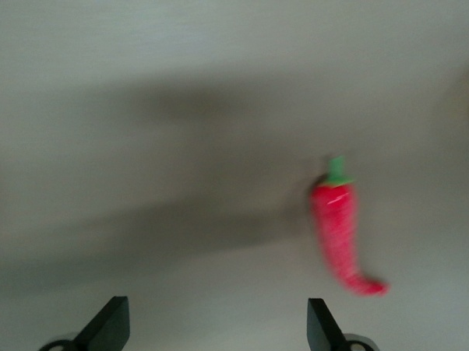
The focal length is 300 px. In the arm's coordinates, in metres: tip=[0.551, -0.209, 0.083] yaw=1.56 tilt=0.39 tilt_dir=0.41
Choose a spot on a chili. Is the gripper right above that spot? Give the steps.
Chili: pixel (342, 233)
Where the gripper would land: (206, 218)
Gap right in the image: about 0.109 m
Gap up in the image: about -0.014 m
Image right, in the arm's axes = (cos(yaw), sin(yaw)) = (cos(1.56), sin(1.56)) = (0.011, 1.000)
Image up, in the arm's axes = (-sin(yaw), cos(yaw)) = (-1.000, 0.011)
Move = gap right * image right + gap up * image up = 0.109 * (0.011, 1.000) + (-0.014) * (-1.000, 0.011) = (0.015, 0.109) m
New position = tip + move = (0.551, -0.209) + (0.015, 0.109) = (0.566, -0.100) m
Distance to move = sqrt(0.015^2 + 0.109^2) = 0.110 m
Lined up (within 0.02 m)? 0.110 >= 0.02, so no
